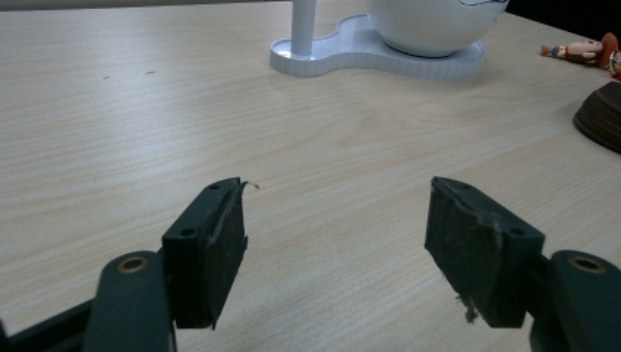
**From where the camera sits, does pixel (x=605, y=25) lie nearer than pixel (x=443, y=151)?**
Nope.

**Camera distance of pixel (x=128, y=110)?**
22.0 centimetres.

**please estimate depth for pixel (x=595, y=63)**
38.6 centimetres.

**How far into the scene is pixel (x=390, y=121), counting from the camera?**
24.6 centimetres.

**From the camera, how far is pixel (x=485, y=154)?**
22.4 centimetres.

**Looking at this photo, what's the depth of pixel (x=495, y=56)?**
39.2 centimetres.

